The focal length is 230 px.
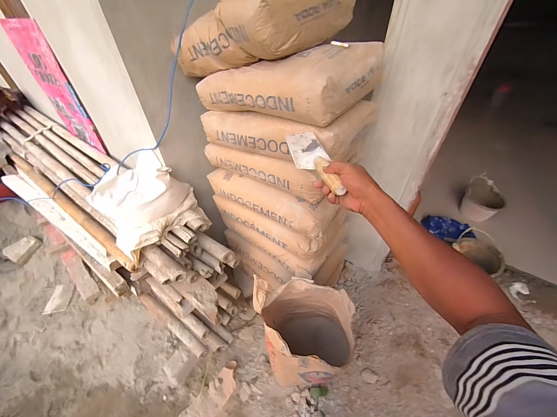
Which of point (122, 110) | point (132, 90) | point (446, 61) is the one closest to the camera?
point (446, 61)

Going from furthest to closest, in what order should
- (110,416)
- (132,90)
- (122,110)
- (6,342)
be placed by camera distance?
1. (6,342)
2. (110,416)
3. (122,110)
4. (132,90)

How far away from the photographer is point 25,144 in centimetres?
161.1

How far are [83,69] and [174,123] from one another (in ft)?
1.56

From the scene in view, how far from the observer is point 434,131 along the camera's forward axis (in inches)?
34.03

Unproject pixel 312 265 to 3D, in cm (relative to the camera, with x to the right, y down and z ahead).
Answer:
(14.6, 24.7, 100.6)

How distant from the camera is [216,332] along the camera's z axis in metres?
1.07

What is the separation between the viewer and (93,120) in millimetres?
1273

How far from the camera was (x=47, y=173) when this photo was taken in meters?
1.45

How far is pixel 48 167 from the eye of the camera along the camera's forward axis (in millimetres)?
1430

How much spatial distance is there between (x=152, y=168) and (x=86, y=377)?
4.062 feet

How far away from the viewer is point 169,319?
1.12 meters

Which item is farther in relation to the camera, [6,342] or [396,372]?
[6,342]

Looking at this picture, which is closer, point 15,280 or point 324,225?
point 324,225

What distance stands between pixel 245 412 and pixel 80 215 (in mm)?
1300

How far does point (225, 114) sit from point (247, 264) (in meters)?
0.81

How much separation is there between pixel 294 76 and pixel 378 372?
53.55 inches

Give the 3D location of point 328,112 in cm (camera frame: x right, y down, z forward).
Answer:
(13.4, -25.7, 62.4)

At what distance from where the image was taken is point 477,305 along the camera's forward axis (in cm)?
31.0

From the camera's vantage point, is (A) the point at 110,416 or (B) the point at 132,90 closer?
(B) the point at 132,90

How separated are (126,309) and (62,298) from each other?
512 millimetres

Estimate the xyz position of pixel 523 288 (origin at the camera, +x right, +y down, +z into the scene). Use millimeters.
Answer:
(1521, 499, 1453)

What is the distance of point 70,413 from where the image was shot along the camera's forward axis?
1.19m
